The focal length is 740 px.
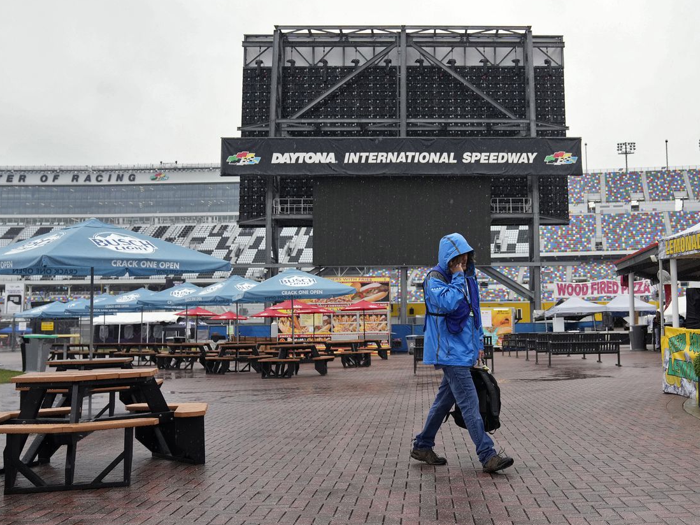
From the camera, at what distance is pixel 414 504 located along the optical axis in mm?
4682

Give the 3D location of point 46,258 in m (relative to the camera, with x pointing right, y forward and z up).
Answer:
(-3.00, 7.38, 0.04)

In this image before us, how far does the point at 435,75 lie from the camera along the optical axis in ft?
126

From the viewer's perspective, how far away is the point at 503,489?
506 centimetres

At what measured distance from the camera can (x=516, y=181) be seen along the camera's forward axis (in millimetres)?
38872

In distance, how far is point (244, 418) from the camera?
9.39m

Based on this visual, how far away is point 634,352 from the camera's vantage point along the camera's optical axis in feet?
85.5

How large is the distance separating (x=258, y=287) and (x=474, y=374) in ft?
44.8

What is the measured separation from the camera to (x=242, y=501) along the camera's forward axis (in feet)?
15.9

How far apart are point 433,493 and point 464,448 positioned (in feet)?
5.87

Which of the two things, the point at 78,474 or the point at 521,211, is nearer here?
the point at 78,474

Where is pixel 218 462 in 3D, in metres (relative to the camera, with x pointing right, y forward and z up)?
(-1.11, 6.28, -1.68)

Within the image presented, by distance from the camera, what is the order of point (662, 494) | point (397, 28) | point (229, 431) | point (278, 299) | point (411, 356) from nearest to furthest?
point (662, 494) < point (229, 431) < point (278, 299) < point (411, 356) < point (397, 28)

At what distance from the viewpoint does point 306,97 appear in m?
38.6

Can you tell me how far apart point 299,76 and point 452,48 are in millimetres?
8107

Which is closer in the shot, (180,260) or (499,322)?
(180,260)

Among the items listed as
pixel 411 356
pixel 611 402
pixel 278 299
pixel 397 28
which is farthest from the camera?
pixel 397 28

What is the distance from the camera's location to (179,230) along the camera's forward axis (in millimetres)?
77712

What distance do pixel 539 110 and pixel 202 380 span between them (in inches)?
1080

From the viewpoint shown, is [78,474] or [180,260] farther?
[180,260]

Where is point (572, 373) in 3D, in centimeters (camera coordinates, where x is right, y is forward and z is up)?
(493, 1638, -244)

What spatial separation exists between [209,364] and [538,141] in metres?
22.3

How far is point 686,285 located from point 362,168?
88.0 ft
